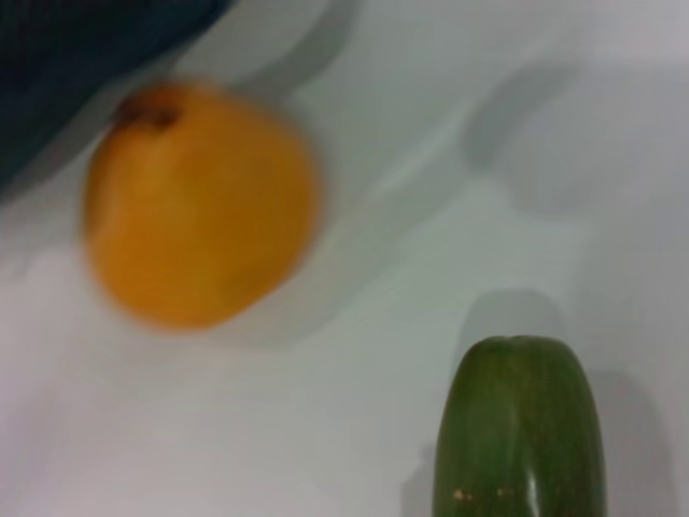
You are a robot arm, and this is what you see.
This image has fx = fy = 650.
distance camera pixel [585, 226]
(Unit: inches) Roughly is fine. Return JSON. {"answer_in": 8}
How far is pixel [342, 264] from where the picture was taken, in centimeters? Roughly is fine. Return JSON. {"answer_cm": 21}
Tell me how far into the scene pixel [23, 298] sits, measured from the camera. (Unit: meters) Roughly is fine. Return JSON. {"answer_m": 0.23}
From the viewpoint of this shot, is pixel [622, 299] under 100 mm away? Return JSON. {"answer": false}
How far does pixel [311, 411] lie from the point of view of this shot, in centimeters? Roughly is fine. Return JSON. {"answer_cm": 21}
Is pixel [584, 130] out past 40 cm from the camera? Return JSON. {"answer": false}
